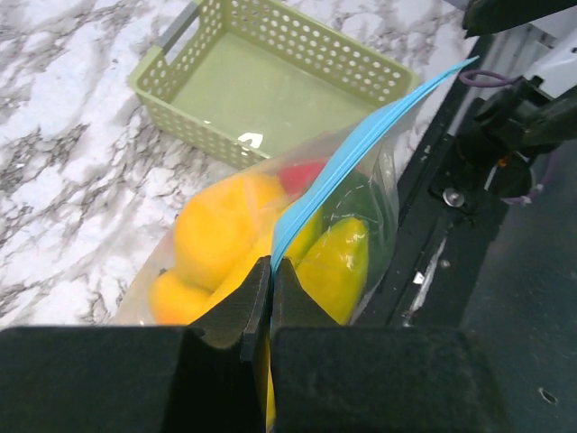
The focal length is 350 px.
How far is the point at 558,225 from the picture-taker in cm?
51.4

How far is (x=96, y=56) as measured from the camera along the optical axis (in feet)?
1.573

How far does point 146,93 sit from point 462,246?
43.8 cm

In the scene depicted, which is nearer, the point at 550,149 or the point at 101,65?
the point at 550,149

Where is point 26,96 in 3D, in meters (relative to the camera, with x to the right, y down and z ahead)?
(-0.338, -0.159, 0.445)

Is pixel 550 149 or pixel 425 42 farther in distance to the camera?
pixel 425 42

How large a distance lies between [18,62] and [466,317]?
2.192 ft

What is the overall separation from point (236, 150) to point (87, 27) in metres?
0.310

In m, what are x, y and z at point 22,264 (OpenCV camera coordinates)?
(-0.295, 0.048, 0.384)

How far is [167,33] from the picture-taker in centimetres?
40.8

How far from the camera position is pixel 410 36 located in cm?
58.6

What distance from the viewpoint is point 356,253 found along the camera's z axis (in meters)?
0.155

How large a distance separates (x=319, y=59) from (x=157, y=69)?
8.65 inches

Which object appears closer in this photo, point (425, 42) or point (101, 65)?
point (101, 65)

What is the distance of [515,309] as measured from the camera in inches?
18.16

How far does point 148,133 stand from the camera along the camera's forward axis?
45.6 cm

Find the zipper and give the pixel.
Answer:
[352, 155]

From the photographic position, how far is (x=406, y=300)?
44.2 cm
